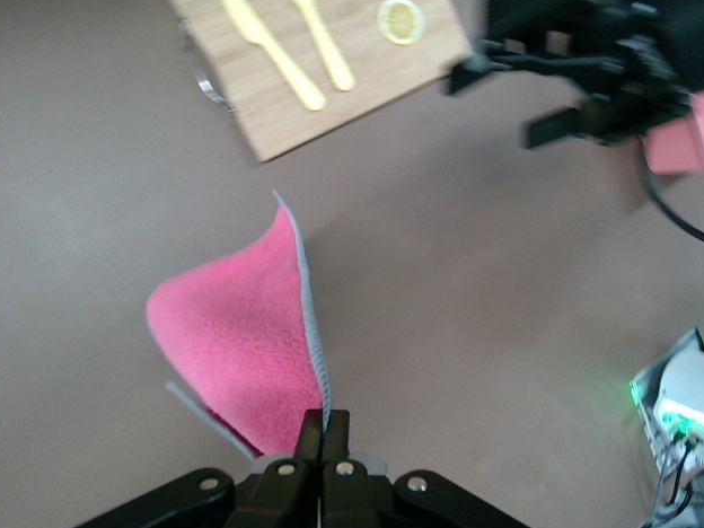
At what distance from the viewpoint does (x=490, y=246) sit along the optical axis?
2.166ft

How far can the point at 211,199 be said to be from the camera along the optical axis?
0.52 meters

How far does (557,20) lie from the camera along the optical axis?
30.1cm

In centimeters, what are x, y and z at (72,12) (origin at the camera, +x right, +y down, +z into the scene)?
(-29.6, -26.6, 46.5)

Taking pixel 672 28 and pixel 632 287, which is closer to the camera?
pixel 672 28

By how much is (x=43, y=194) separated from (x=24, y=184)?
1.9cm

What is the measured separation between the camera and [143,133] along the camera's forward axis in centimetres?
49.3

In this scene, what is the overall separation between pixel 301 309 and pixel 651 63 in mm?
281

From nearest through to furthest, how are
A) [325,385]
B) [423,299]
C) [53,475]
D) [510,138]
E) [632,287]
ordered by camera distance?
[325,385], [53,475], [423,299], [510,138], [632,287]

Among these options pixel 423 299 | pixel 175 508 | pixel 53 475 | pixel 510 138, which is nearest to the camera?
pixel 175 508

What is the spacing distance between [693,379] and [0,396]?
1.02m

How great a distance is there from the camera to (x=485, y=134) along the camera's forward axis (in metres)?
0.65

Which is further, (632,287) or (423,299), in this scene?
(632,287)

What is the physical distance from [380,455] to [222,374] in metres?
0.48

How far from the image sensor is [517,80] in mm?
666

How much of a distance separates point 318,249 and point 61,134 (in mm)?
310

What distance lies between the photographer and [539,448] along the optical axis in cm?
71.2

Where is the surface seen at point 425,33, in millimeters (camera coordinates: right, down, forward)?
(101, -317, 601)

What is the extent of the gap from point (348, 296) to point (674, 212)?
640mm

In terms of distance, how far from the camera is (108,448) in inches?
19.39

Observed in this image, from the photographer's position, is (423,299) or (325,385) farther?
(423,299)

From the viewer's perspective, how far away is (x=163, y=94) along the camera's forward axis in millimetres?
498

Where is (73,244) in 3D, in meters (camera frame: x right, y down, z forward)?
(-0.303, -0.021, 0.474)
